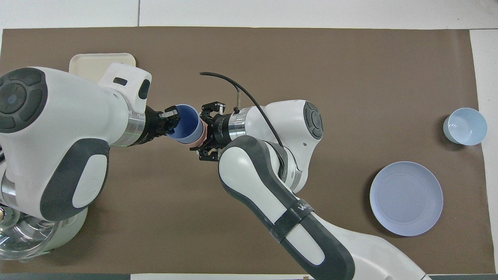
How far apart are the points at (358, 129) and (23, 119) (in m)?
0.83
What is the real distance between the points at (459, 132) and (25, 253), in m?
1.31
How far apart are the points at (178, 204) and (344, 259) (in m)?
0.62
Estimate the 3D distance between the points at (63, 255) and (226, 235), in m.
0.50
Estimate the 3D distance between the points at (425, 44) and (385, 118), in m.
0.28
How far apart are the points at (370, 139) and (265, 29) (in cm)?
50.1
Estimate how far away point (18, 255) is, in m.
0.70
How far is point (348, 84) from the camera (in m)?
0.88
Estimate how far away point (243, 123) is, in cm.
51.6
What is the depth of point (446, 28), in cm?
89.8
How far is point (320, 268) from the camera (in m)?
0.33
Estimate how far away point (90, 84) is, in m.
0.32
